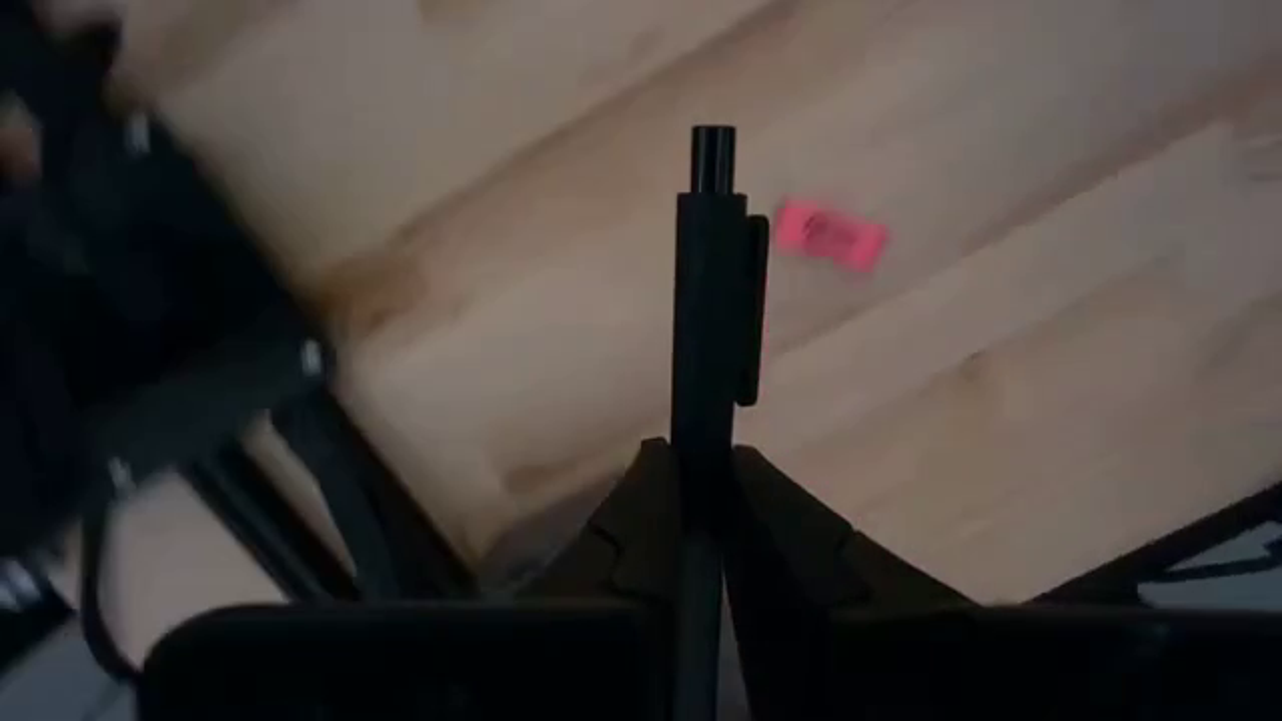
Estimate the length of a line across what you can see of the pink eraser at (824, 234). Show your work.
True span: about 5.2 cm
Edges: (778, 220), (882, 252)
Apparent span = sqrt((882 - 778)^2 + (252 - 220)^2) = 109 px
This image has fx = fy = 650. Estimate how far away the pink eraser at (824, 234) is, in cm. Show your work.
Distance = focal length * true span / apparent span = 650 * 5.2 / 109 = 31.0 cm
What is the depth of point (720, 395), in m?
0.094
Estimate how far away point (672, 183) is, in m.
0.289
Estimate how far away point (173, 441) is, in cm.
28.2
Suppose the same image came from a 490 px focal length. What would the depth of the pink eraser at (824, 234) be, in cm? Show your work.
Distance = focal length * true span / apparent span = 490 * 5.2 / 109 = 23.4 cm
